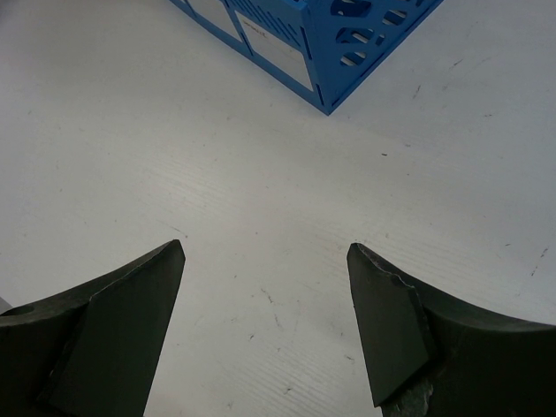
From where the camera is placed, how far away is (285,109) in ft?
1.154

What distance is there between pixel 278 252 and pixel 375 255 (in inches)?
7.29

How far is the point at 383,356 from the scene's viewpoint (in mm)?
102

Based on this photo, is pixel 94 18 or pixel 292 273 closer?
pixel 292 273

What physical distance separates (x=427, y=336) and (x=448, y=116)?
282mm

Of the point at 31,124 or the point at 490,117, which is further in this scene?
the point at 31,124

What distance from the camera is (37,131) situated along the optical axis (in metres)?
0.447

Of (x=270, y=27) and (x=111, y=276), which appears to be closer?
(x=111, y=276)

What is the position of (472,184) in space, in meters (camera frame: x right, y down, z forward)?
(0.159, -0.020, 0.280)

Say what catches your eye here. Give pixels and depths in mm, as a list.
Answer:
- blue file rack (301, 35): 247 mm

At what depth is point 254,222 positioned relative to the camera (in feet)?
1.062

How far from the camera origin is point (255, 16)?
11.04 inches

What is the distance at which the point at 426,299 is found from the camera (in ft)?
0.282

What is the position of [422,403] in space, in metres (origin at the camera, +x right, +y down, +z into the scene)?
(0.032, 0.043, 0.075)

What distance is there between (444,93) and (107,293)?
1.052 ft

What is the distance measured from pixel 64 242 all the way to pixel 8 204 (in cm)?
11.3

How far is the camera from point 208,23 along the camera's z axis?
390mm

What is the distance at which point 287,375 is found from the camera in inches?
10.82
